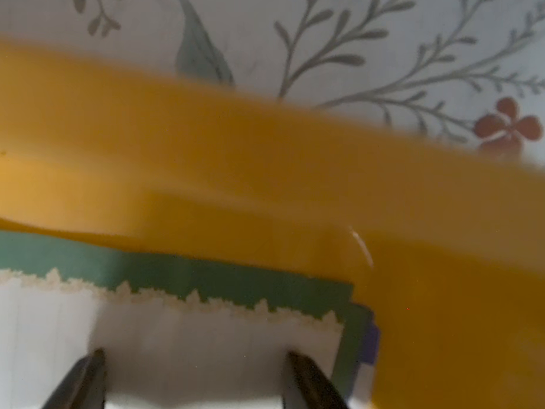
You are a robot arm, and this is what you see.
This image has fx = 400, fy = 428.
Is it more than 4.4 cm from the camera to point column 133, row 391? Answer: yes
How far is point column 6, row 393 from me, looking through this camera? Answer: 8.9 cm
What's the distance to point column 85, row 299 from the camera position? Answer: 8.7 cm
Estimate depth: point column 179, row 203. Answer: 8.6 cm
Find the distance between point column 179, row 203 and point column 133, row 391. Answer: 4.4 cm
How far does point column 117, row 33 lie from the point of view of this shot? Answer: 7.6 cm
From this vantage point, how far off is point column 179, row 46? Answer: 7.9 cm
